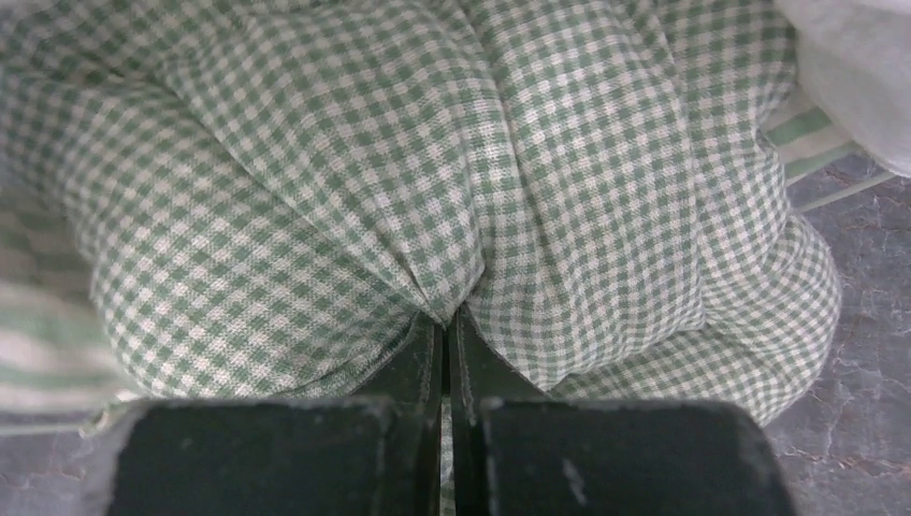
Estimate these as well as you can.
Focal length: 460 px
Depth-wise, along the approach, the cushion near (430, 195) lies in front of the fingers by 11 mm.
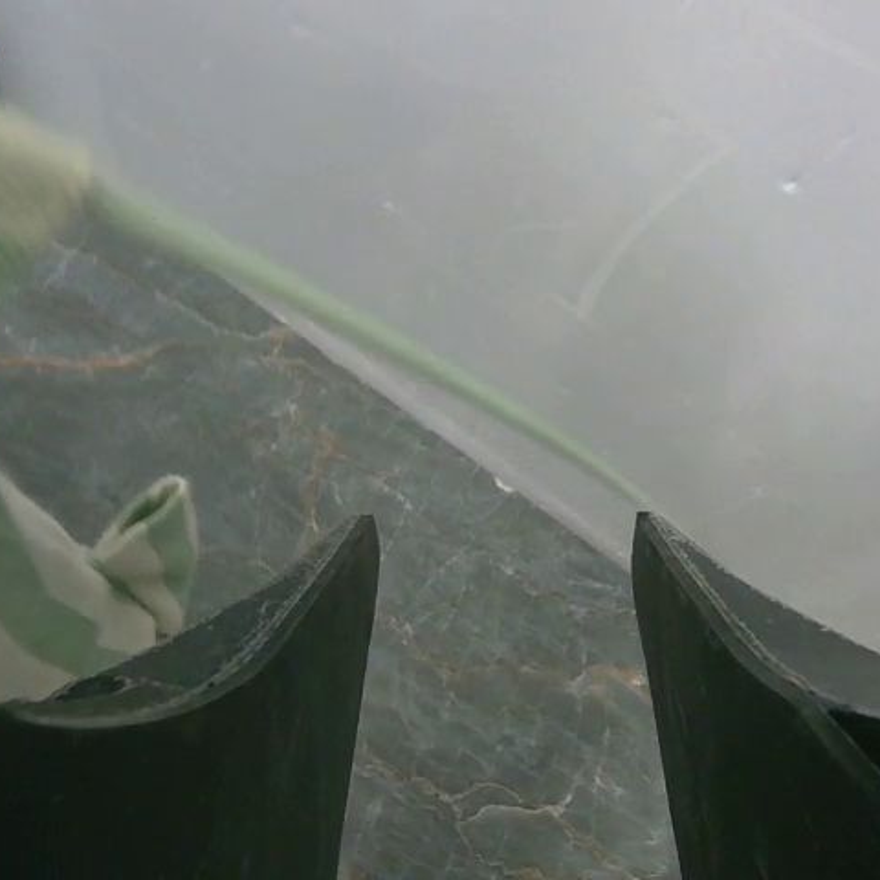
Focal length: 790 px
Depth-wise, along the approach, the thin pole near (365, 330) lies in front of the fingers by 212 mm.
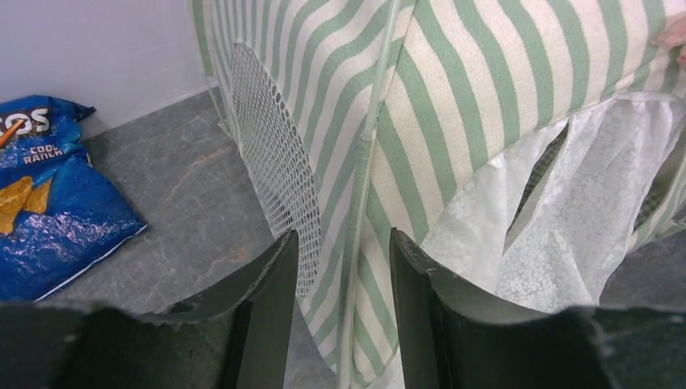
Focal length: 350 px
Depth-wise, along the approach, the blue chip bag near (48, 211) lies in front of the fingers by 156 mm.
